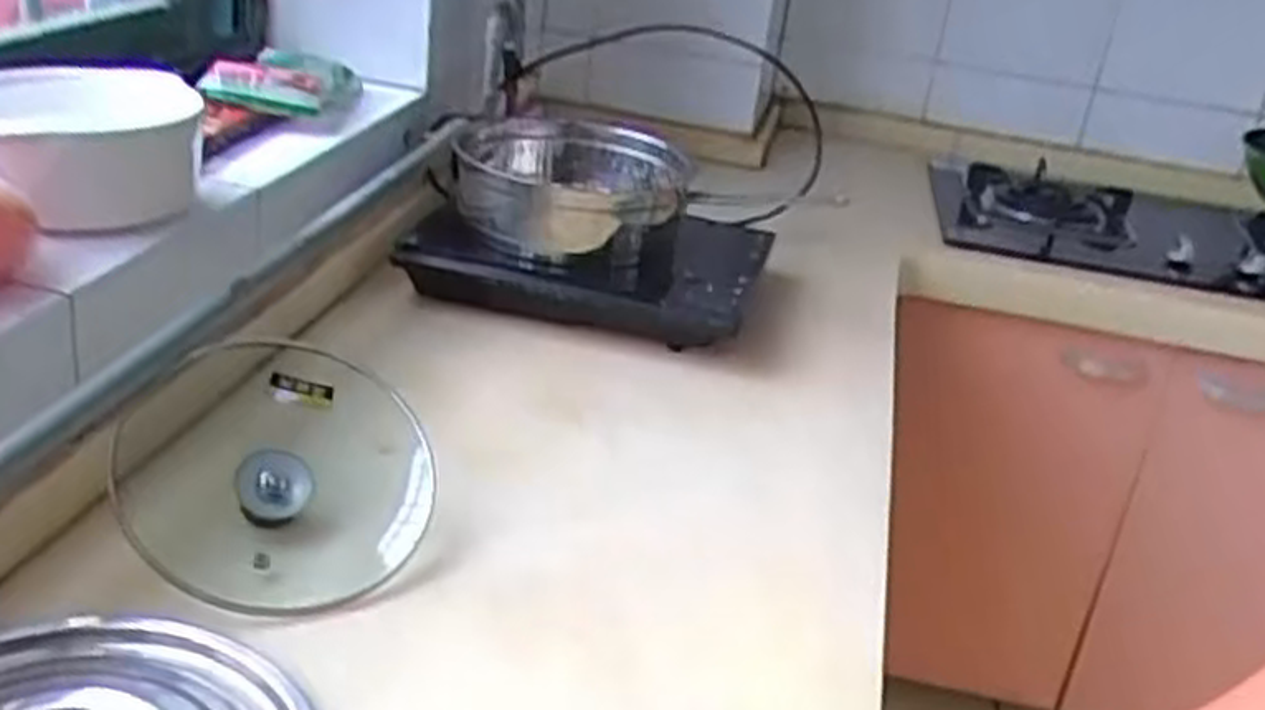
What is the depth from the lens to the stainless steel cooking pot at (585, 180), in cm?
129.6
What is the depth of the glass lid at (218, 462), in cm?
82.7
